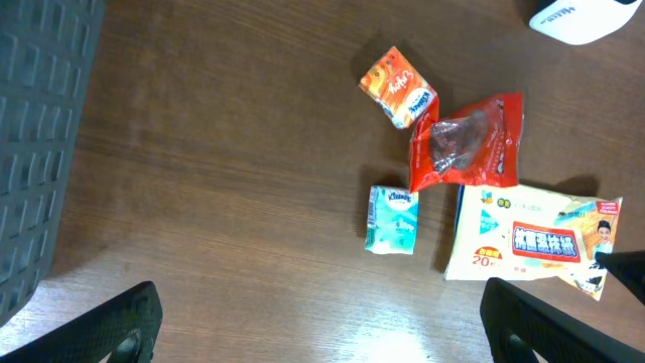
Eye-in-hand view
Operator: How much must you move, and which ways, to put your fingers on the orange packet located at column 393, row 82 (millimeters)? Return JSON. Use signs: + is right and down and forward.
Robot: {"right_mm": 76, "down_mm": -14, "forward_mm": 294}
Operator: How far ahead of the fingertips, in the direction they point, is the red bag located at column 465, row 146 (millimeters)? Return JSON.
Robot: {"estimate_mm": 277}
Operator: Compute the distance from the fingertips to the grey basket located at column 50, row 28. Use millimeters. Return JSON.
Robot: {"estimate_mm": 283}
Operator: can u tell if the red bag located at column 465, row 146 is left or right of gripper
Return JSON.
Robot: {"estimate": "right"}
